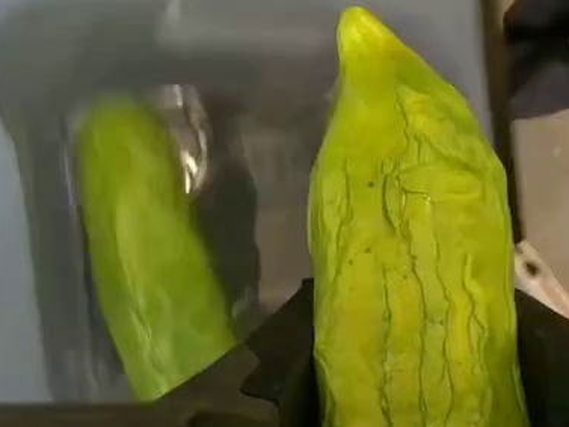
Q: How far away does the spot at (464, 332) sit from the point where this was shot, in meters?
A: 0.07m
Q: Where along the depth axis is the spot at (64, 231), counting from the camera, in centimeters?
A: 22cm
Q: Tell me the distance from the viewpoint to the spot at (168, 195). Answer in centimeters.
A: 18cm
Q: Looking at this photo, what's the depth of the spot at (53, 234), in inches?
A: 8in
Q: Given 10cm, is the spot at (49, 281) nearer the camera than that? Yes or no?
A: No
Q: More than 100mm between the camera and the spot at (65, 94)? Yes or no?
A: Yes
